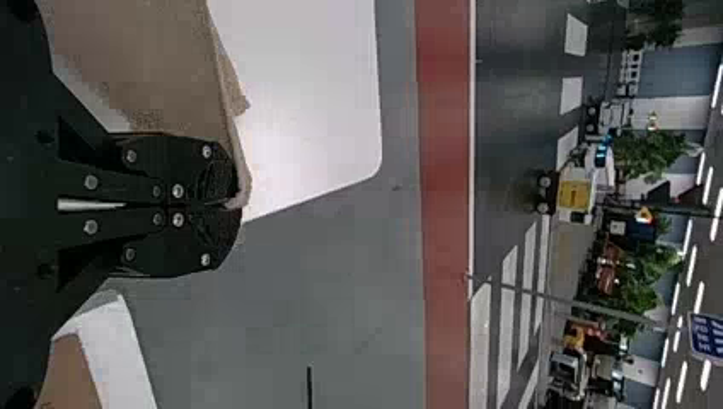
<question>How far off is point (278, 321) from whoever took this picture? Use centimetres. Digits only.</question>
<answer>161.8</answer>
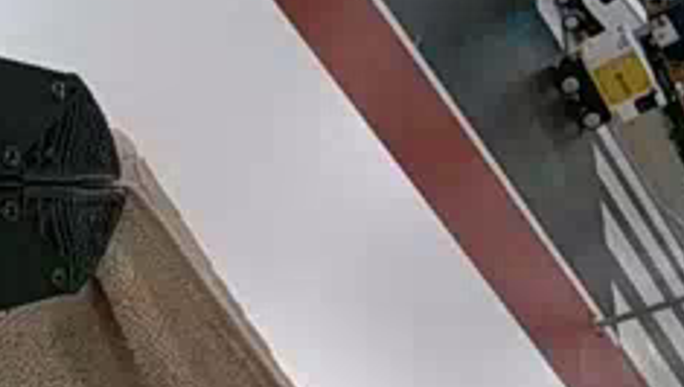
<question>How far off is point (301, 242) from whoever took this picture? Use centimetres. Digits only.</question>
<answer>36.4</answer>
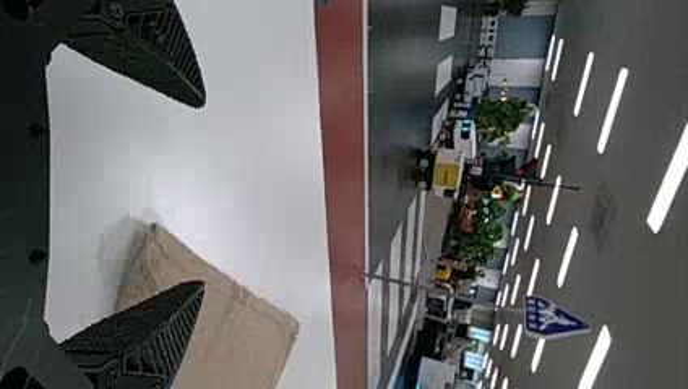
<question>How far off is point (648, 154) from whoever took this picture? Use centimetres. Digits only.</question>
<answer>393.3</answer>
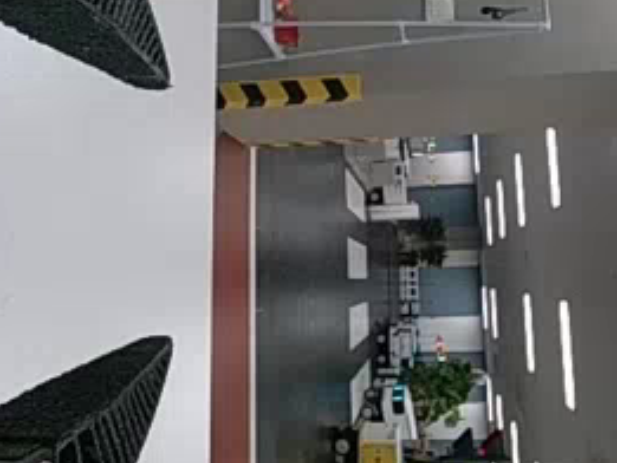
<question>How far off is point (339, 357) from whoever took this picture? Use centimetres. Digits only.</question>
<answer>599.3</answer>
